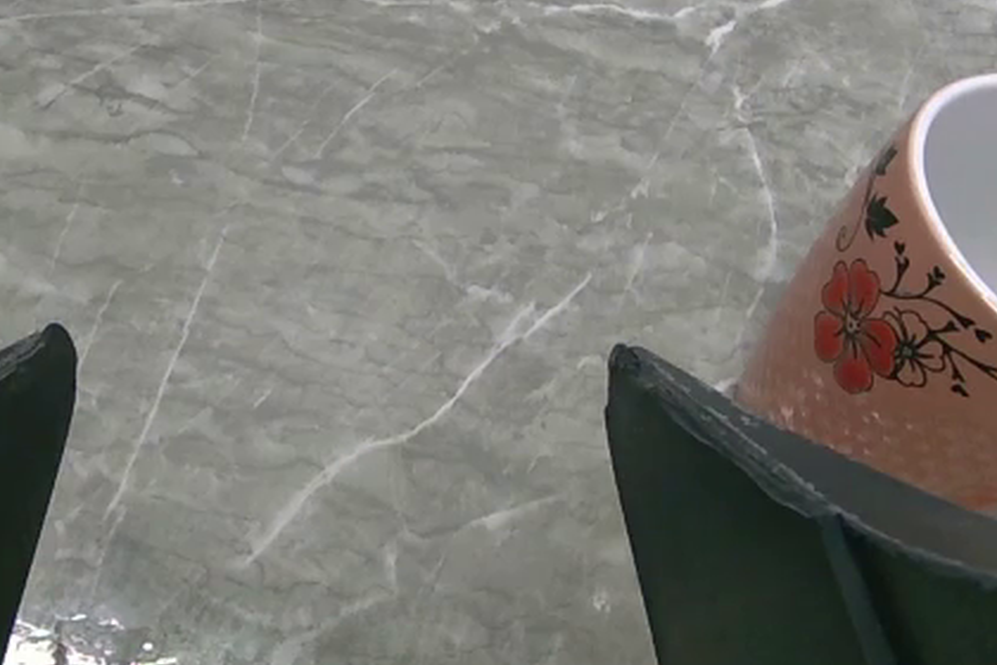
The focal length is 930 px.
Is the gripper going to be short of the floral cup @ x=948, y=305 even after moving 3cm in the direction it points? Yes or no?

no

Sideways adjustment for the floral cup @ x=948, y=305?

It comes to 11.0cm right.

